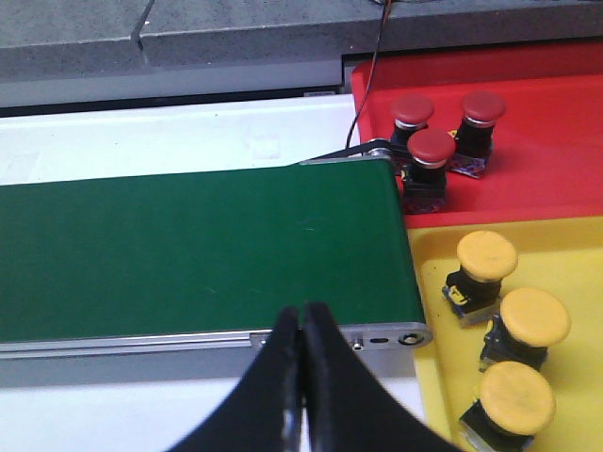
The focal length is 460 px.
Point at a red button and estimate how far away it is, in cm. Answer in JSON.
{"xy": [482, 105], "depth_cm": 40.3}
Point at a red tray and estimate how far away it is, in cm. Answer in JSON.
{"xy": [545, 167], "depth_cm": 45.4}
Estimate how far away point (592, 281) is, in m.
0.37
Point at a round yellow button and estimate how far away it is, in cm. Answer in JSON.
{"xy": [515, 395], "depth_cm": 25.0}
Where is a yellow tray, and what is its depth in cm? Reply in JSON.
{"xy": [560, 251], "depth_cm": 39.0}
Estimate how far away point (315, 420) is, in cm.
7.7
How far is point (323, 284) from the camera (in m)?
0.31
